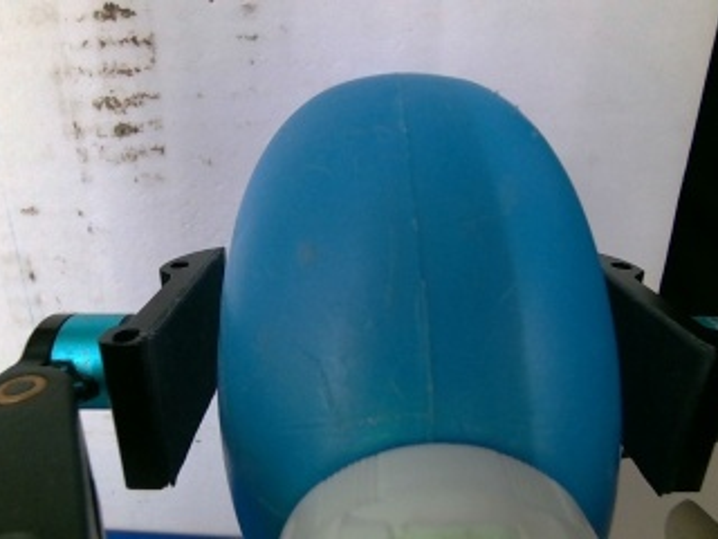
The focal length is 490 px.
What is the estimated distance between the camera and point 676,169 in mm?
209

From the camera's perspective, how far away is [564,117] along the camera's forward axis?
0.204 meters

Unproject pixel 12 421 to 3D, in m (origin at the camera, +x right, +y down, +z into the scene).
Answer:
(-0.044, 0.019, 0.060)

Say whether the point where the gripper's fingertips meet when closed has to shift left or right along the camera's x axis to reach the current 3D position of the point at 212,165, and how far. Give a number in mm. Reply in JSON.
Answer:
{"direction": "left", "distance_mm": 71}

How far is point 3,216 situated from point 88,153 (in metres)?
0.052

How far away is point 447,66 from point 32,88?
6.77 inches

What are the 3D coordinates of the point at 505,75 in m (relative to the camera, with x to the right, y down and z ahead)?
(0.060, -0.079, 0.198)

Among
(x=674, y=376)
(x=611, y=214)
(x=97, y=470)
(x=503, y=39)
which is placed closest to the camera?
(x=674, y=376)

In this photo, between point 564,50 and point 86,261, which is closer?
point 564,50

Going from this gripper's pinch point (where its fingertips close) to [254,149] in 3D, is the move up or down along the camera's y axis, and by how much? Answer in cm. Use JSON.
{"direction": "up", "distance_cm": 5.9}

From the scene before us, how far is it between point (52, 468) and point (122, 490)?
0.252 metres

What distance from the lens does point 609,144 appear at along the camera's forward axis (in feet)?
0.679

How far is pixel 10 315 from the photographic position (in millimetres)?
232

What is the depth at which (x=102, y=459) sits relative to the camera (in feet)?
0.844

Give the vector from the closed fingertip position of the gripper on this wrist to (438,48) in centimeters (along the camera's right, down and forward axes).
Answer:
(2.4, -9.6, 8.2)

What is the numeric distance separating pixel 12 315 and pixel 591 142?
278 millimetres

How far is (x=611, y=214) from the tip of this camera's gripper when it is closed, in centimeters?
14.9

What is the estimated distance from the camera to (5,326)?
23.4cm

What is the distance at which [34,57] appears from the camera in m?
0.195

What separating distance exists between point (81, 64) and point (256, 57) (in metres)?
0.072

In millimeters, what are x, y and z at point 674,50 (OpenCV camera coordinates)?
(126, -88, 196)

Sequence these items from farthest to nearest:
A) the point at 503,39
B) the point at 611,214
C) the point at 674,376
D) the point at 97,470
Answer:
the point at 97,470
the point at 611,214
the point at 503,39
the point at 674,376

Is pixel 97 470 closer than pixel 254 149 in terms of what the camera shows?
No

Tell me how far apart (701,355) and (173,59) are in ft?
0.662

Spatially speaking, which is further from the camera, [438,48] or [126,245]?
[126,245]

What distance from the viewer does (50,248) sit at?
0.726ft

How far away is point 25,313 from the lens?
0.232 meters
